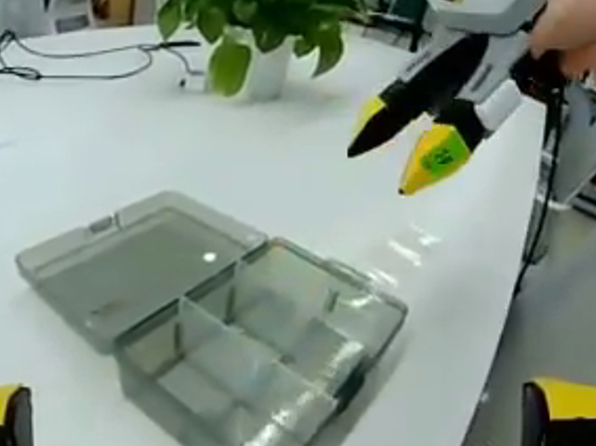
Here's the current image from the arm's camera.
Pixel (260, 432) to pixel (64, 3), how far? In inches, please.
115.1 inches

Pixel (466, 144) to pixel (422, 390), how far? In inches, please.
6.7 inches

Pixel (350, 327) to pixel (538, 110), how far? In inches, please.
55.7 inches

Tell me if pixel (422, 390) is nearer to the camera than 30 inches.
Yes

